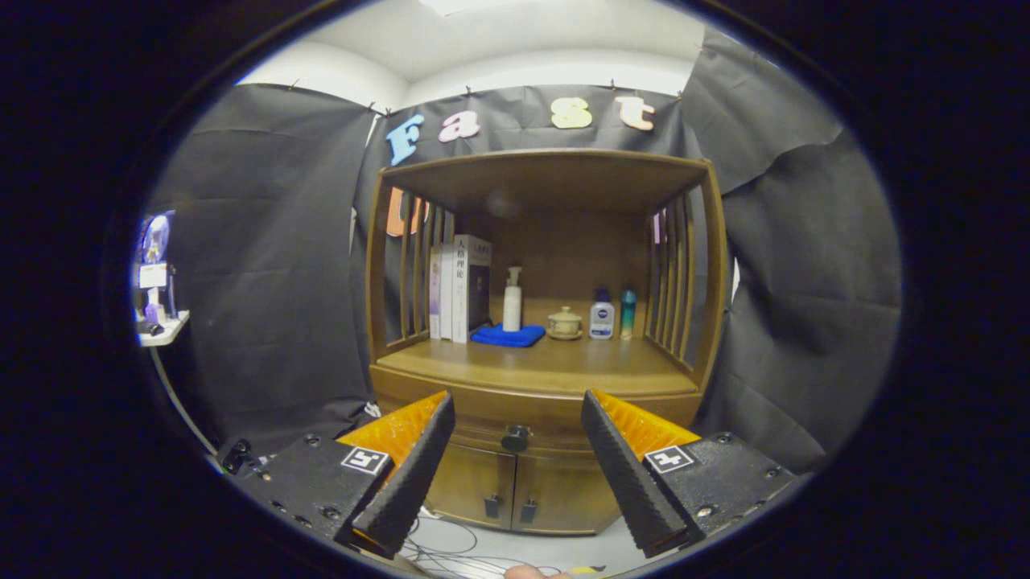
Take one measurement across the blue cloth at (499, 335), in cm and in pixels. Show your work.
Physical span: about 15.5 cm
Edges: (472, 334), (540, 337)
Apparent span = sqrt((540 - 472)^2 + (337 - 334)^2) = 68 px
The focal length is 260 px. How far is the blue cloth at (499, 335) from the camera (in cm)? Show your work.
Depth = focal length * physical span / apparent span = 260 * 15.5 / 68 = 59.3 cm
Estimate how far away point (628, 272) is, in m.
0.617
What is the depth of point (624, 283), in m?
0.622
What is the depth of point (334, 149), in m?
0.847
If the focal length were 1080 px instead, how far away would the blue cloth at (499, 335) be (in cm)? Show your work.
Depth = focal length * physical span / apparent span = 1080 * 15.5 / 68 = 246.2 cm
